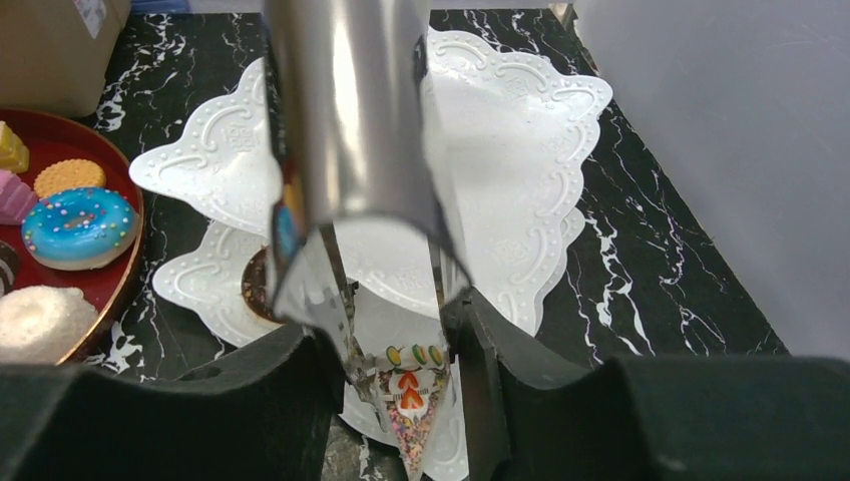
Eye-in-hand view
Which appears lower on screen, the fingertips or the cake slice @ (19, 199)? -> the fingertips
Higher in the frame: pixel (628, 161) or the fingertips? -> pixel (628, 161)
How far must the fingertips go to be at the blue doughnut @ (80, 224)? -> about 286 mm
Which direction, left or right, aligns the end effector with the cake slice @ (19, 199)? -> left
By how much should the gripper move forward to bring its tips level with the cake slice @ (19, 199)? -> about 153 mm
